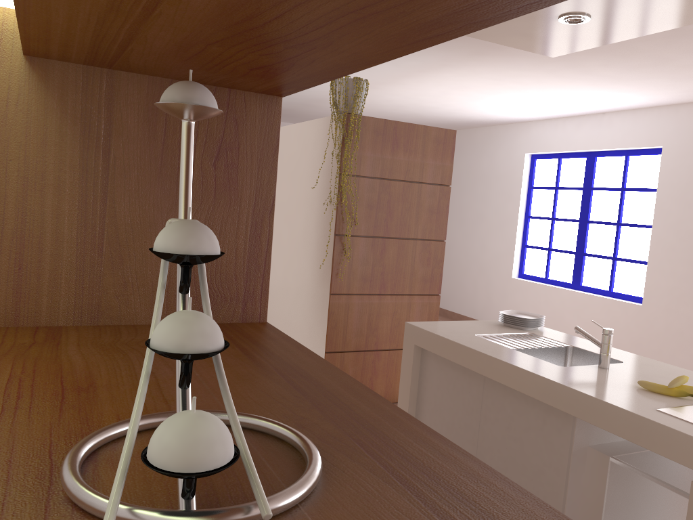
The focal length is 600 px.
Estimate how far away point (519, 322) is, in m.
3.41
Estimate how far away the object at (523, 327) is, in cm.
341.8
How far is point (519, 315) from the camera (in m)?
3.40
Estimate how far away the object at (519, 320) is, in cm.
341.5
